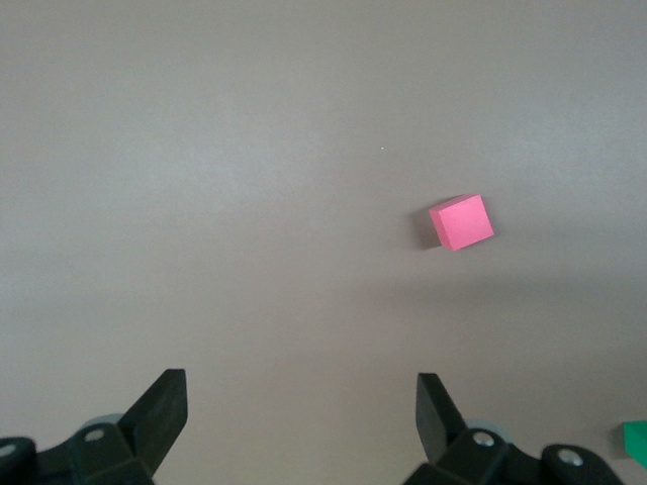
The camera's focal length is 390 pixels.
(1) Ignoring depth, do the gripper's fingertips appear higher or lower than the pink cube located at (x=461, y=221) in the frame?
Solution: In the frame, the gripper's fingertips appear lower than the pink cube located at (x=461, y=221).
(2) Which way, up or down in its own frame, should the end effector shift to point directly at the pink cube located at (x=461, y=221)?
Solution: Shift up.
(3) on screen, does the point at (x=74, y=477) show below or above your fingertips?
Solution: In the photo, the point at (x=74, y=477) is below the fingertips.
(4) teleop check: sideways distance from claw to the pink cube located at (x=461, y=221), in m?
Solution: Should be 0.192 metres right.
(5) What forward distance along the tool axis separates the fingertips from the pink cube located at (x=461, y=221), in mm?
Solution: 373 millimetres more.
